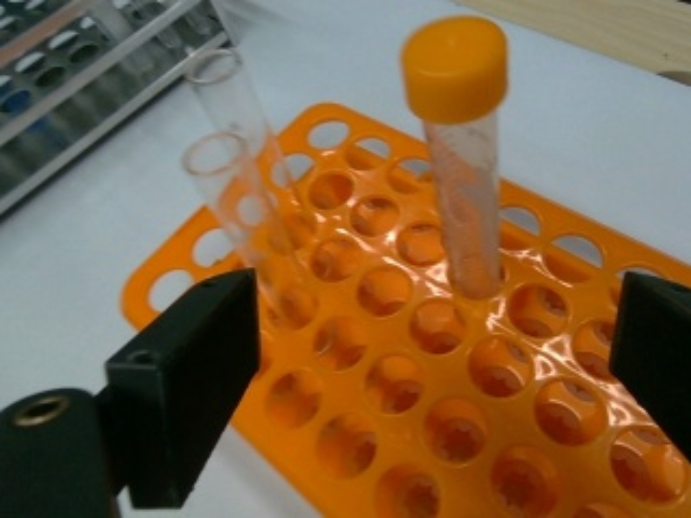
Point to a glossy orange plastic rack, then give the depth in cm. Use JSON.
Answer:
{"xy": [450, 411], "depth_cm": 13.4}

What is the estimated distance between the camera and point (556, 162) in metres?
0.22

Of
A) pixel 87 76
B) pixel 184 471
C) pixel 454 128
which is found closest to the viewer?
pixel 184 471

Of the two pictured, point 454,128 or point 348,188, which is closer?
point 454,128

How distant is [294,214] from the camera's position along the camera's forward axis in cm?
18.3

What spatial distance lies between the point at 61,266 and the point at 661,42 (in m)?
0.38

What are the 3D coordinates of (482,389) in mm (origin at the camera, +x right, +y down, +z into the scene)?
(41, 39, 135)

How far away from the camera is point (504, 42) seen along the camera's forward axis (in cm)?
8.7

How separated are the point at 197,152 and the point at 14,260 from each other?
225 millimetres

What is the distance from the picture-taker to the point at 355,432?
13.9cm

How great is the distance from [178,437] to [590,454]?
0.343 ft

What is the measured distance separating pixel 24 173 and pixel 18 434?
0.29 meters

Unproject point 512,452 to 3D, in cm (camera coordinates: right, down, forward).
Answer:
(4.6, 5.3, 12.4)

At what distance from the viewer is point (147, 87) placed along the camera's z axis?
1.023 ft

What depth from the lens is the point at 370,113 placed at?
0.27 m

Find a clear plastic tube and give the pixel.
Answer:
[465, 203]

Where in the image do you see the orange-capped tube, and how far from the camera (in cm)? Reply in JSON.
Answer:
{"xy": [461, 162], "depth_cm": 10.2}

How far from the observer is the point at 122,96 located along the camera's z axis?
310 millimetres

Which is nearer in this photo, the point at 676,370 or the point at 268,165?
the point at 676,370

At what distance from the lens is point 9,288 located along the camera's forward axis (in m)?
0.27
